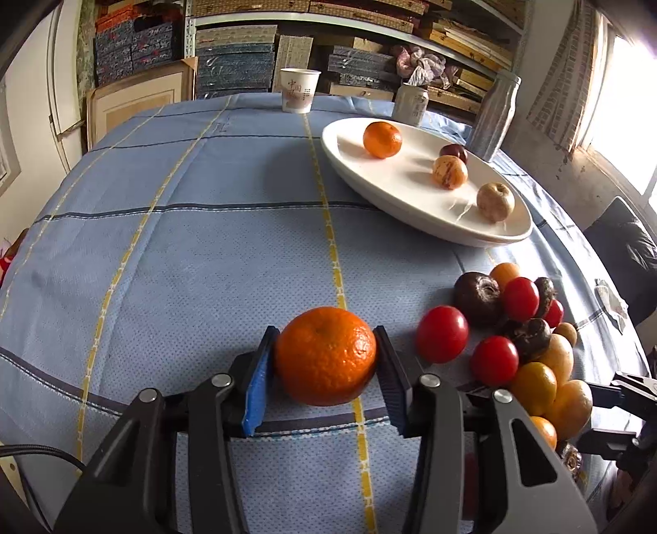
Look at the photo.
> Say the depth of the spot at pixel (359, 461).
93 millimeters
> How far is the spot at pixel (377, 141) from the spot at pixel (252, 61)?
1126 millimeters
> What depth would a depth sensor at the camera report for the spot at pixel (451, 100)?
999 millimeters
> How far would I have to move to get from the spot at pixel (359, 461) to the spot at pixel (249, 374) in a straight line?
69 millimeters
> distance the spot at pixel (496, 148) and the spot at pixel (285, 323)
528 millimeters
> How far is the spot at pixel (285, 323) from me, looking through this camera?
136 millimeters
